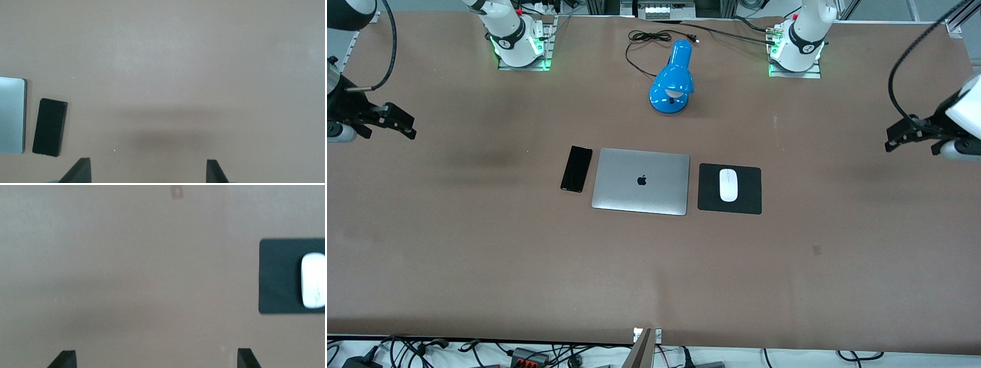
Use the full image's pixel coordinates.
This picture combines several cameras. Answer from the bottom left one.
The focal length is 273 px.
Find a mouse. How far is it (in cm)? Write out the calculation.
Pixel: (315, 279)
Endpoints: (316, 253), (316, 308)
Apparent size = 308 - 253 = 55 px
True size ≈ 11.8 cm
Distance from the camera = focal length * true size / apparent size = 273 * 11.8 / 55 = 58.6 cm
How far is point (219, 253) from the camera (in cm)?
57.0
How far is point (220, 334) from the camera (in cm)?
58.9
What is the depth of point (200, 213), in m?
0.56
